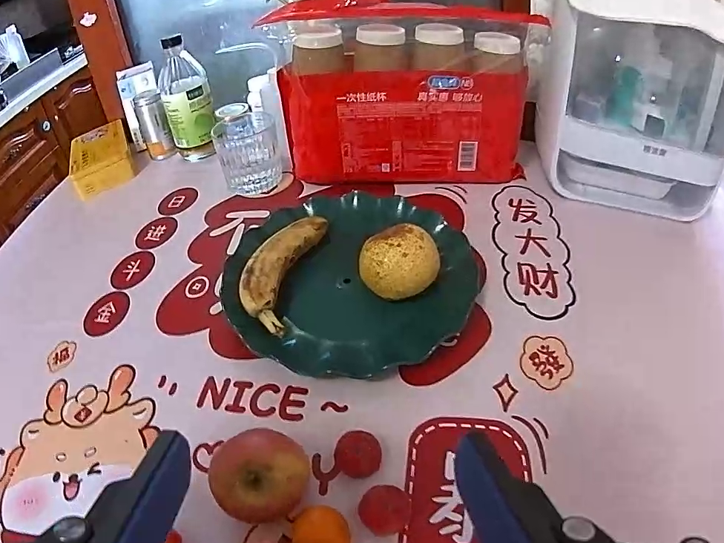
1. The gripper's maximum opening is 100 millimetres. Is the yellow pear too wide to go between the fingers?
Nope
2. Moving the yellow pear toward the banana: is that a move to the left or to the right in this view?
Left
3. With the apple as reference, answer right or left: where is the yellow pear in the image?
Right
4. If the apple were pushed to the banana, would it move closer to the viewer or farther from the viewer?
Farther
